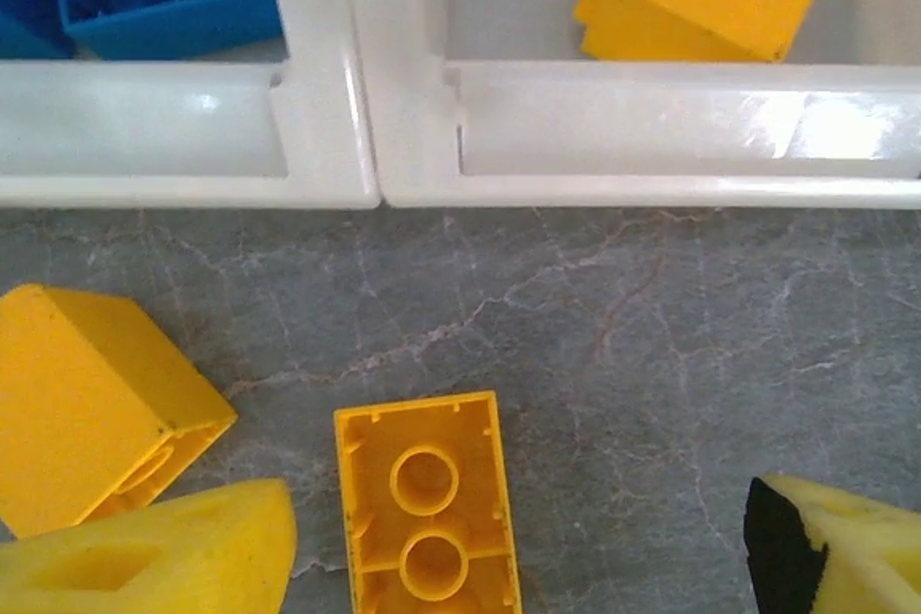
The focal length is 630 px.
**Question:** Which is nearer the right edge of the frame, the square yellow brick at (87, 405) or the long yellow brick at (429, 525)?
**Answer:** The long yellow brick.

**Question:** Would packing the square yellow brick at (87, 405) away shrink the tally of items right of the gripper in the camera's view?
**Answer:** No.

